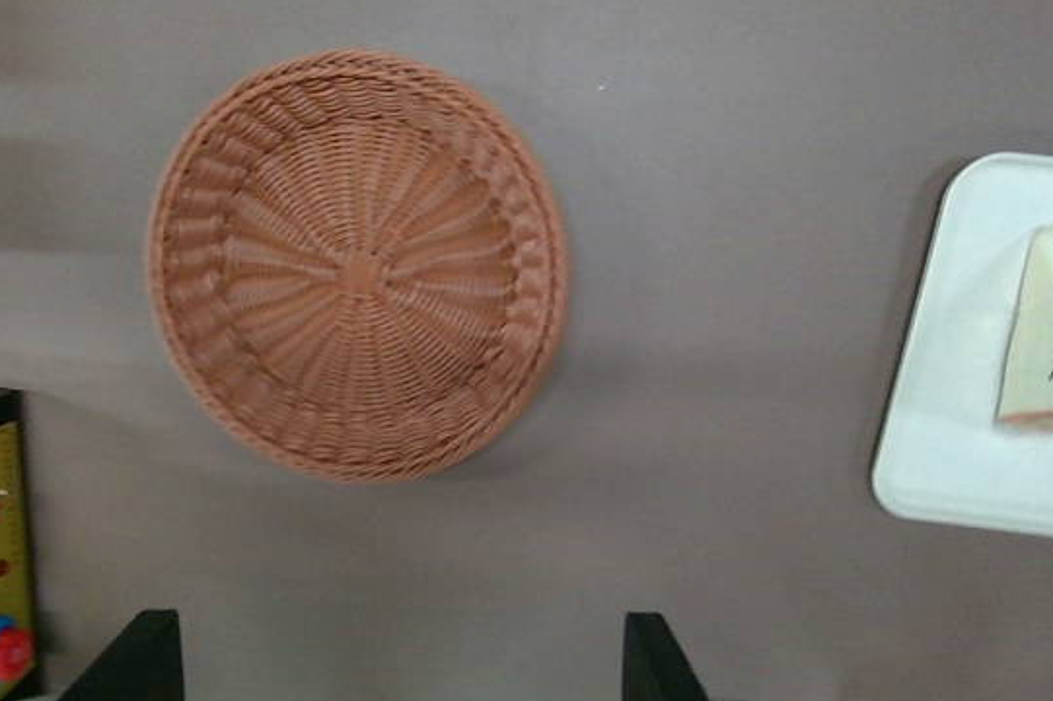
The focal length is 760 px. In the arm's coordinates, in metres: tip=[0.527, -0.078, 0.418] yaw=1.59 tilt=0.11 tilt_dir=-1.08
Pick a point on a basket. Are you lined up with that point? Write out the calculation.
Basket: at (361, 265)
Where the gripper would land: (499, 336)
Gap right in the picture ~ -0.102 m
Gap up in the picture ~ 0.050 m
Picture right, in the arm's axes = (cos(yaw), sin(yaw)) = (cos(1.59), sin(1.59)) = (-0.019, 1.000)
Picture up, in the arm's axes = (-sin(yaw), cos(yaw)) = (-1.000, -0.019)
Move = gap right * picture right + gap up * picture up = -0.102 * (-0.019, 1.000) + 0.050 * (-1.000, -0.019) = (-0.048, -0.103) m
New position = tip + move = (0.527, -0.078) + (-0.048, -0.103) = (0.479, -0.181) m
Distance to move = sqrt((-0.048)**2 + (-0.103)**2) = 0.114 m
Lined up (within 0.02 m)? 0.114 >= 0.02, so no
